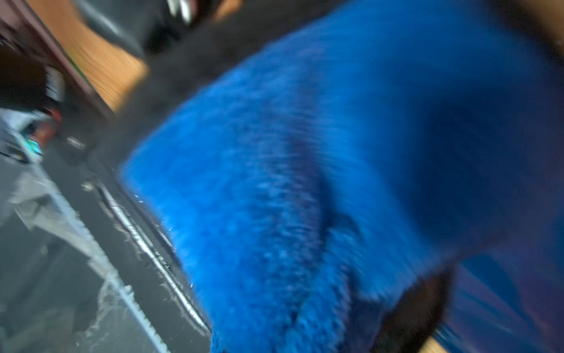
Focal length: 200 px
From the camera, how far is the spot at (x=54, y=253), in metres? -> 0.248 metres
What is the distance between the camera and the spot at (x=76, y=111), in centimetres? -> 24.4 centimetres
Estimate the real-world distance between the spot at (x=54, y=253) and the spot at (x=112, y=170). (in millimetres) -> 129 millimetres
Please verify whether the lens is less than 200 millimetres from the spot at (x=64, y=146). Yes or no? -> no
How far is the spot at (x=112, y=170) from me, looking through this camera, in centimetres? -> 23.5 centimetres
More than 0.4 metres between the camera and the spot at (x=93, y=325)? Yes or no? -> no
